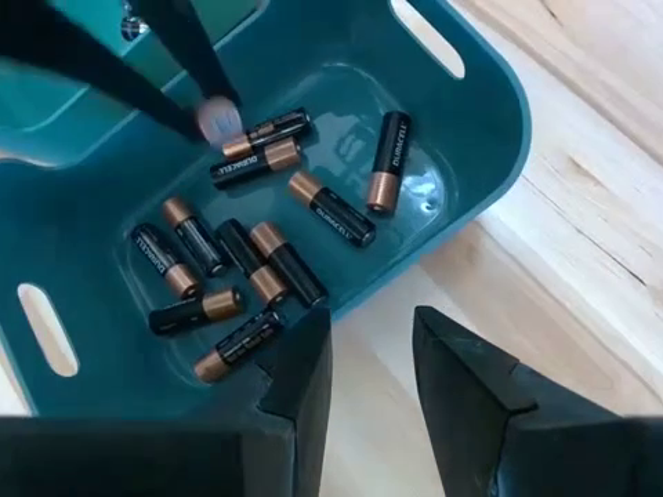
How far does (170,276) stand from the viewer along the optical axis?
232mm

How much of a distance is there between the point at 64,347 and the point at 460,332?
9.67 inches

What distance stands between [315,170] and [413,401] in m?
0.124

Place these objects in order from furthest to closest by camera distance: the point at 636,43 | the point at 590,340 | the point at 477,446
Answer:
1. the point at 636,43
2. the point at 590,340
3. the point at 477,446

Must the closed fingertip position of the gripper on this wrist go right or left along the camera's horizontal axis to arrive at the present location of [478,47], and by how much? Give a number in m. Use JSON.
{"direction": "right", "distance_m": 0.040}

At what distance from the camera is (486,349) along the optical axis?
0.264 feet

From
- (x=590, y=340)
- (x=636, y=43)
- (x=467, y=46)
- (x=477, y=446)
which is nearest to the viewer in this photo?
(x=477, y=446)

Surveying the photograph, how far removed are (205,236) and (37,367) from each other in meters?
0.095

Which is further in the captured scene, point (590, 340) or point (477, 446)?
point (590, 340)

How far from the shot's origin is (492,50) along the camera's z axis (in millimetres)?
147

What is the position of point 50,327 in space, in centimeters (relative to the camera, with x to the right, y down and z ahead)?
(-16.4, 4.6, 25.7)

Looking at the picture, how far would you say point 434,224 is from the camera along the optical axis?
0.712ft

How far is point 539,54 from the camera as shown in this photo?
22.7 centimetres

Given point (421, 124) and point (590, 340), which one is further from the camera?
point (421, 124)

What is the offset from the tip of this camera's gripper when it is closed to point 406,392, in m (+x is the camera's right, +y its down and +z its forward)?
(0.026, 0.048, 0.100)

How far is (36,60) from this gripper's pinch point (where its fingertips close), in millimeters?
110

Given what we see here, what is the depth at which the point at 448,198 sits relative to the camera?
218 mm

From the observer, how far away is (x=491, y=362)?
0.246ft

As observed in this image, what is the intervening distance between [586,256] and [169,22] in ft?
0.631

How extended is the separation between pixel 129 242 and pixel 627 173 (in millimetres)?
256

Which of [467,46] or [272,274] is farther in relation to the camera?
[272,274]

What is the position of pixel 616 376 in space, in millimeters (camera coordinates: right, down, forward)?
(122, 54, 192)

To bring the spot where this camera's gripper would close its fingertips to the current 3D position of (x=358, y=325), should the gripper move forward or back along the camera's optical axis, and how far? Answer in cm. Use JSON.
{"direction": "forward", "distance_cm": 11.1}

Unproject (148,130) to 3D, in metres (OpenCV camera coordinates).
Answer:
(-0.091, -0.059, 0.221)

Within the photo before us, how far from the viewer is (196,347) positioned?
9.15 inches

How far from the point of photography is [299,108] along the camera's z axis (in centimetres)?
23.7

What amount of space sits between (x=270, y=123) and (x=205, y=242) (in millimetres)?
71
